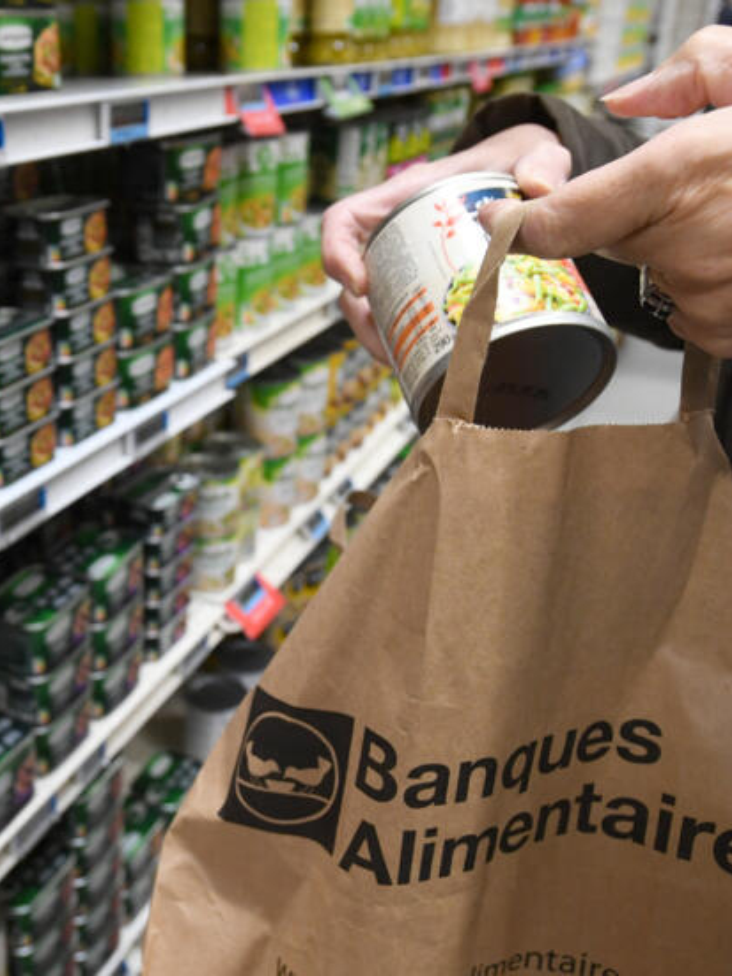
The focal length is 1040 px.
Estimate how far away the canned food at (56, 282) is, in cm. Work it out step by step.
Edge pixels: (12, 287), (112, 265)
Actual size ≈ 15.2 cm
Size in the image = √((112 - 12)² + (287 - 265)²) = 102 px
Depth = focal length × actual size / size in the image = 1040 × 15.2 / 102 = 155.0 cm
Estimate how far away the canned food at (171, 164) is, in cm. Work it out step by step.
Edge pixels: (122, 177), (221, 165)
Actual size ≈ 17.3 cm
Size in the image = √((221 - 122)² + (177 - 165)²) = 100 px
Depth = focal length × actual size / size in the image = 1040 × 17.3 / 100 = 179.9 cm
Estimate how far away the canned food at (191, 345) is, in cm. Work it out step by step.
Edge pixels: (209, 311), (175, 378)
Actual size ≈ 13.7 cm
Size in the image = √((209 - 175)² + (378 - 311)²) = 75 px
Depth = focal length × actual size / size in the image = 1040 × 13.7 / 75 = 190.0 cm
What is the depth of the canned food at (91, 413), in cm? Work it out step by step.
Edge pixels: (58, 431), (118, 396)
Actual size ≈ 10.8 cm
Size in the image = √((118 - 58)² + (431 - 396)²) = 69 px
Depth = focal length × actual size / size in the image = 1040 × 10.8 / 69 = 162.8 cm
